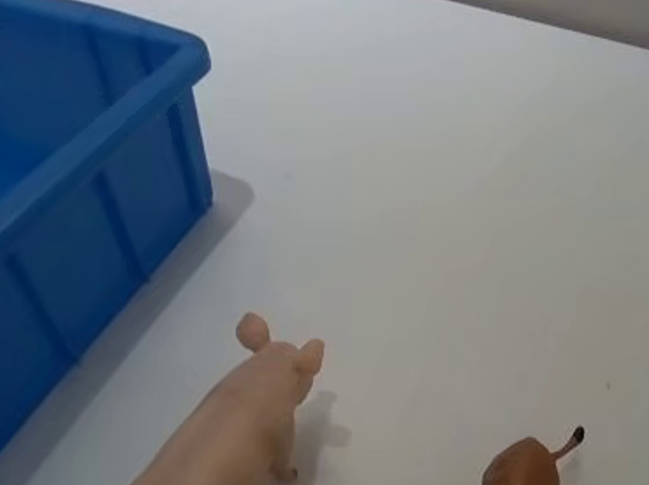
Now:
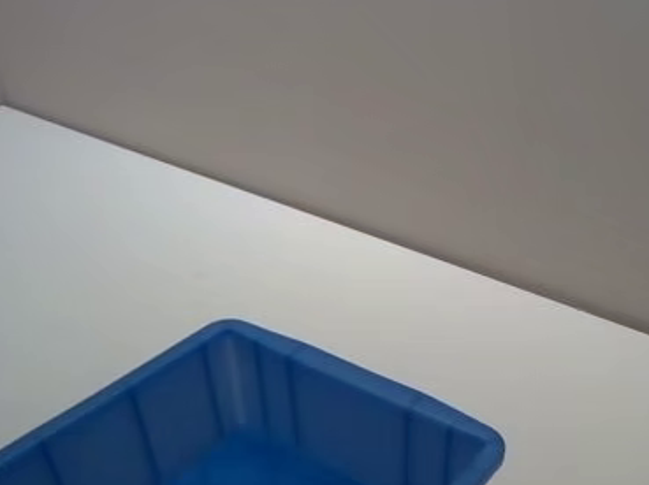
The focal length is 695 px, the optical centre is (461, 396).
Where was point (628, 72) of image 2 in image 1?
out of view
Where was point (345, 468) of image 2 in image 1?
[50, 139]
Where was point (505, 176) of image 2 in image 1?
out of view
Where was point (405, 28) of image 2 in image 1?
out of view
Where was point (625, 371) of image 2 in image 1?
[396, 29]
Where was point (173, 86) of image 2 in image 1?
out of view
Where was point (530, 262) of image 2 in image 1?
out of view
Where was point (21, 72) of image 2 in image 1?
out of view
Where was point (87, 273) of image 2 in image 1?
out of view
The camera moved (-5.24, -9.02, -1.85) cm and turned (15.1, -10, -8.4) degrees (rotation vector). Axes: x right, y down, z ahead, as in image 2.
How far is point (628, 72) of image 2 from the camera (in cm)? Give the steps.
In image 1: out of view, so can't triangulate
Depth ≈ 44.7 cm
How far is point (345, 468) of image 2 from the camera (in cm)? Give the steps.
In image 1: (50, 139)
Lens distortion: small
Without the rotation = (50, 139) rotated by (-15.1, 10, 8.4) degrees = (243, 303)
Shift in y = 303 − 468 = -165 px
Pixels from centre = 303 − 396 = -93 px
Depth = (focal length × move down − pixels from centre × move ahead) / shift = (695 × (-9.02) − (-93) × (-1.85)) / (-165) = (-6268.9 − 172.05) / (-165) = -6440.95 / (-165) = 39.0 cm
